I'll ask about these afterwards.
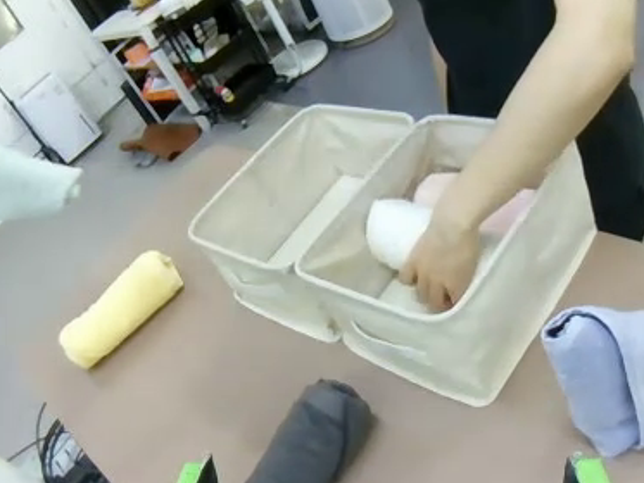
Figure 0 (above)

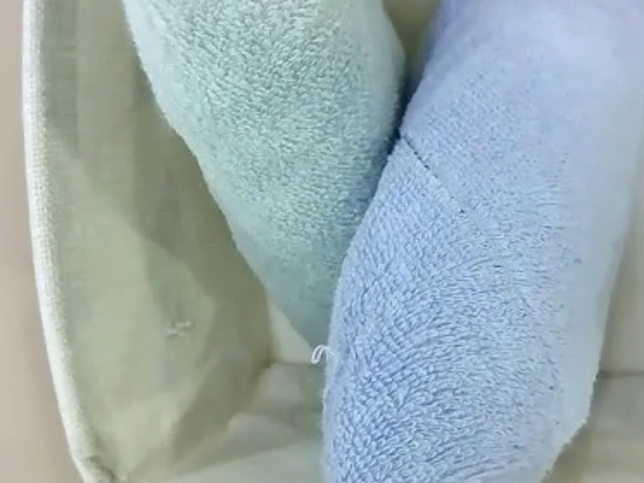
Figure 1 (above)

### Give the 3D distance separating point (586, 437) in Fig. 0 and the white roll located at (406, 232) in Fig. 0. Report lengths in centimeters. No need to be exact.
~29 cm.

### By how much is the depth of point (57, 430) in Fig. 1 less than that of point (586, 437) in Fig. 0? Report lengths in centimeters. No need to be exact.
18 cm.

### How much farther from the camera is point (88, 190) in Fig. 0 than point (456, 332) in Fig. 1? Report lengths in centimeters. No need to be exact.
357 cm.

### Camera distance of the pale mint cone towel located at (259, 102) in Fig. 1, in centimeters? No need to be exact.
~14 cm.

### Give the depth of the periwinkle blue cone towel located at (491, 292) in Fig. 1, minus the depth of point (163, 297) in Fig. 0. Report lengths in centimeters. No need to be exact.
-86 cm.

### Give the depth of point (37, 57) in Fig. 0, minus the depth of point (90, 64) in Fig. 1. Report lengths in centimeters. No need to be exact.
387 cm.

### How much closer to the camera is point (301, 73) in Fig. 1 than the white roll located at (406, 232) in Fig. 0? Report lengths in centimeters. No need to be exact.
54 cm.

